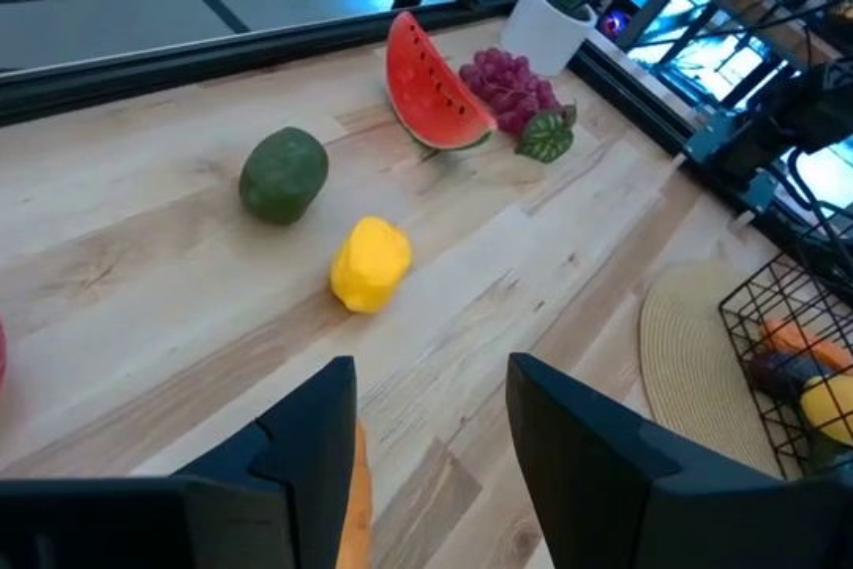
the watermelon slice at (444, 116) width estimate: 2.5 in
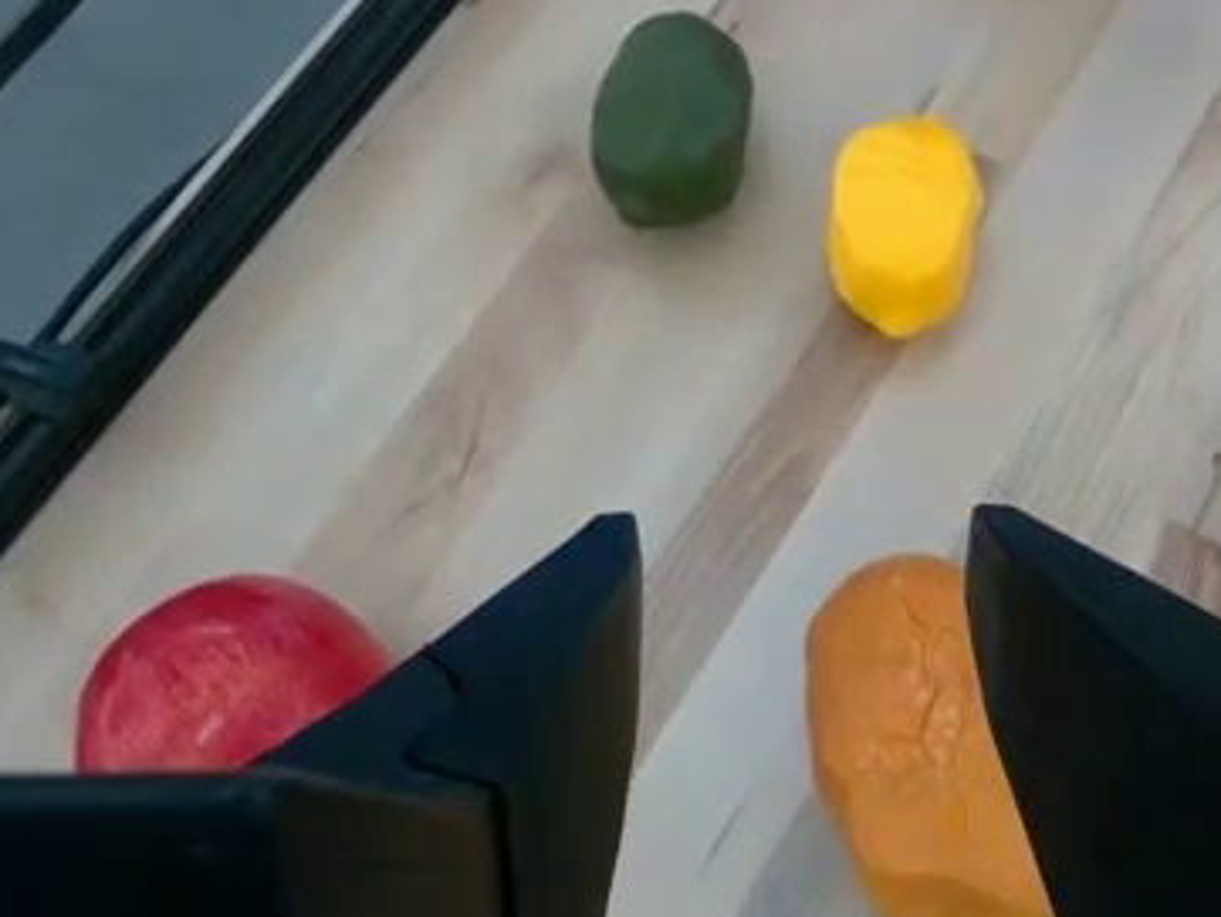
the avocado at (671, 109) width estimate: 2.0 in
